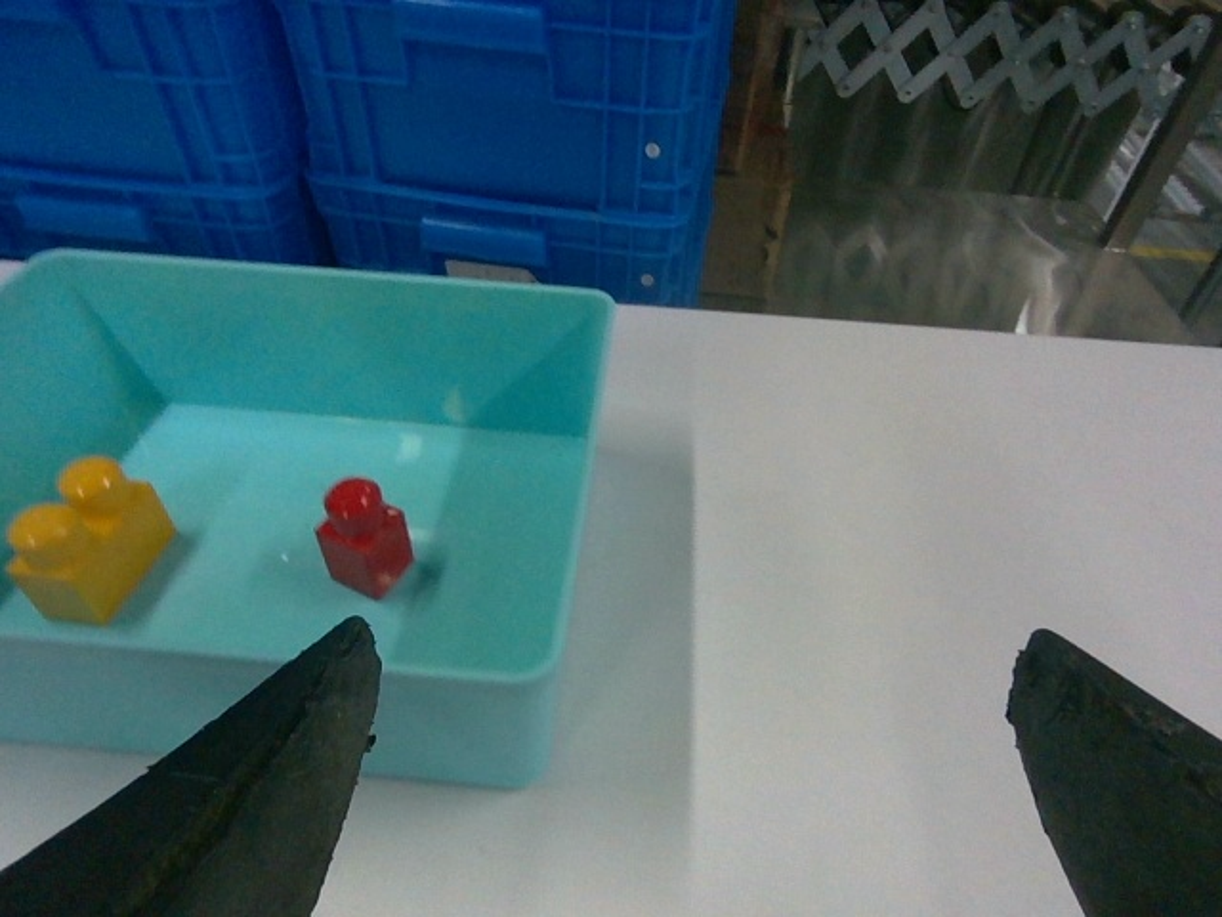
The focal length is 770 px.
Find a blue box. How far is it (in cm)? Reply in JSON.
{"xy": [573, 400], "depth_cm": 45.1}
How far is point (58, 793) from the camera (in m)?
0.30
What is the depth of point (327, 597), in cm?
37.7
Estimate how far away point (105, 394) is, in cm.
45.0
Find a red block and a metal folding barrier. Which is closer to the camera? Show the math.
Red block: pixel (365, 535), depth: about 35.6 cm
Metal folding barrier: pixel (991, 60), depth: about 131.2 cm
Comparison: 35.6 < 131.2
Closer to the camera: red block
